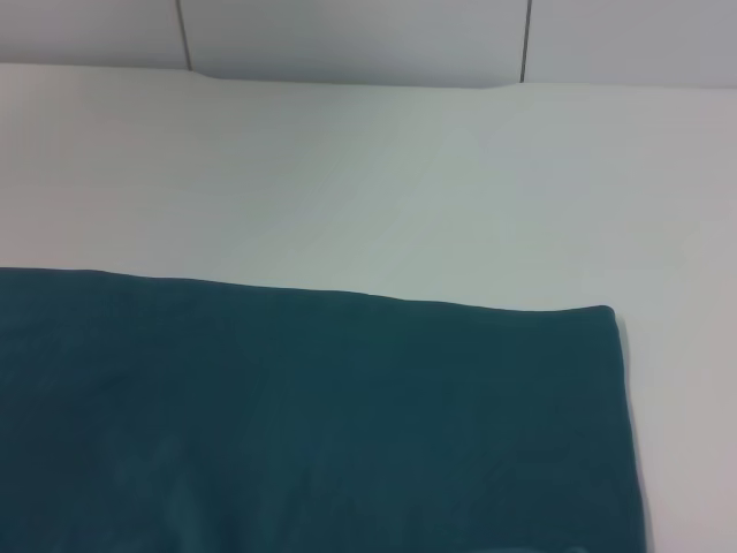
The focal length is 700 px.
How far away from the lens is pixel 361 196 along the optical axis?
593 millimetres

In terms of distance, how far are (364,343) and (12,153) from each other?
0.450 m

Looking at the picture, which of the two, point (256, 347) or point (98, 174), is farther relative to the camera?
point (98, 174)

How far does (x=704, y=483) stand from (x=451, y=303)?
18.4cm

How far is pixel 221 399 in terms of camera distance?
39.9 centimetres

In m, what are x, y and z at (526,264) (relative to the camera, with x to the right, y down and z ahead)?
(0.109, -0.011, 0.503)

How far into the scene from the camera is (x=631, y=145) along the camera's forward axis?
0.658 meters

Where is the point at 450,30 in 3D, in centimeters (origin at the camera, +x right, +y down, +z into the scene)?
(8.1, -27.0, 76.3)

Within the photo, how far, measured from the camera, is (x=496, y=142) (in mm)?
673

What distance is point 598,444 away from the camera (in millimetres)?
366

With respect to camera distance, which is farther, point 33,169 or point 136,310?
point 33,169

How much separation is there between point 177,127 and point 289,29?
183 mm

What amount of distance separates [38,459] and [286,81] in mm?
576

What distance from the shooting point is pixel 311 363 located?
0.422 m

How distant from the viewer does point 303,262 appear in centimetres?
51.2

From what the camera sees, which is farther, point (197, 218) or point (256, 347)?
point (197, 218)

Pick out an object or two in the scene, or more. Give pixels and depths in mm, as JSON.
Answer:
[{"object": "shirt", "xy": [311, 415], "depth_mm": 387}]

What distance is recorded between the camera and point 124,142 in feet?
2.282
